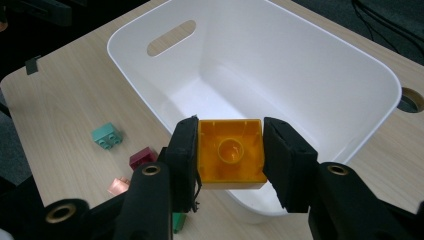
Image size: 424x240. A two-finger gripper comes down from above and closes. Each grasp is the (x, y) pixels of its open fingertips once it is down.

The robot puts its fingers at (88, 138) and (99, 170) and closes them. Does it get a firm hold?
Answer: No

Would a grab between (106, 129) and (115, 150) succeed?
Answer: Yes

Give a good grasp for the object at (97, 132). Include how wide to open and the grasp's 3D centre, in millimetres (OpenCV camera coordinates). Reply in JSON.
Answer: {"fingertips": [[102, 157], [118, 122]], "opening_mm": 61, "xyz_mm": [-157, 31, 339]}

